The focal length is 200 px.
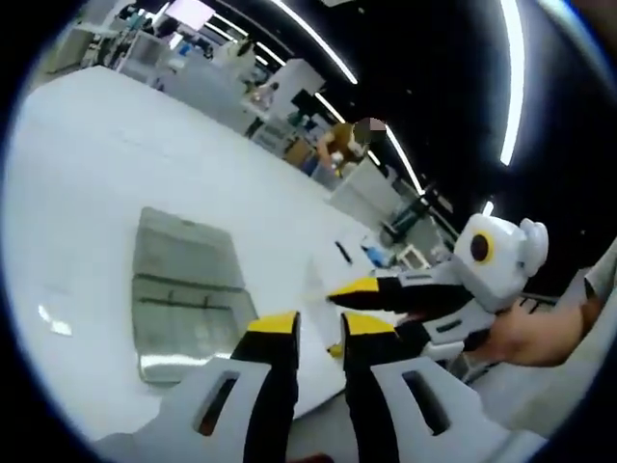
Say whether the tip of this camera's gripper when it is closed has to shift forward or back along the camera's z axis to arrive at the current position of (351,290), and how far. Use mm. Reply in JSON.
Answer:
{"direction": "forward", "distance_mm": 43}

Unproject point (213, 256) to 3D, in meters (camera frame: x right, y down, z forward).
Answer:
(-0.161, 0.050, 0.287)

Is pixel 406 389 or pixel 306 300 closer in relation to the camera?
pixel 406 389

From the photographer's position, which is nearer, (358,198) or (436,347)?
(436,347)

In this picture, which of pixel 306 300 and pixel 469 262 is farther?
pixel 306 300

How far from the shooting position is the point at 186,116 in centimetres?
66.8

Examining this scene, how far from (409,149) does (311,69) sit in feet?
10.176

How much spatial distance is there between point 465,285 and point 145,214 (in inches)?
15.38

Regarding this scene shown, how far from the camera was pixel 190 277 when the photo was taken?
0.224 metres

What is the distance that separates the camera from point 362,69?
10.999 ft

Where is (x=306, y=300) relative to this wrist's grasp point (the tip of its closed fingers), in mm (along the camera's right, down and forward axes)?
(-21, 113, 294)

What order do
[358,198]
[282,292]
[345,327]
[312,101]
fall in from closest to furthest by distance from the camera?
1. [345,327]
2. [282,292]
3. [358,198]
4. [312,101]

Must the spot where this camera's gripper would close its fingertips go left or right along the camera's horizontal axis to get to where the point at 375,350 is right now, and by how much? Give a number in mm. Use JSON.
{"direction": "right", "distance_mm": 26}

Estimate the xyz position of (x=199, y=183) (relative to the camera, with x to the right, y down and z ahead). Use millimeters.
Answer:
(-287, -98, 434)

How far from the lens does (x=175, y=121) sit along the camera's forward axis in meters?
0.563

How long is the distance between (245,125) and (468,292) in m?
3.131

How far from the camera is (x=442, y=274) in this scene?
0.547 ft

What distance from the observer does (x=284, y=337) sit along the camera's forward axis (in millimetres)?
79

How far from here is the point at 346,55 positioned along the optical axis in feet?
10.566

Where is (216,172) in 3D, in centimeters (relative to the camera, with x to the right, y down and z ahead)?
(-29.6, -15.2, 53.8)

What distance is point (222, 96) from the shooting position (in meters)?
0.953

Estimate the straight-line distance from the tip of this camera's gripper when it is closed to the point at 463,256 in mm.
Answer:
135

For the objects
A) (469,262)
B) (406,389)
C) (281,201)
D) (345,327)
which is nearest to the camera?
(406,389)

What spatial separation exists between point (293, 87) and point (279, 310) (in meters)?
4.995

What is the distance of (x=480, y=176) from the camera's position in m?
3.009

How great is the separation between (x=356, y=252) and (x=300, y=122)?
3.466 metres

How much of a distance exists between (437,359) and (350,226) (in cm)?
116.0
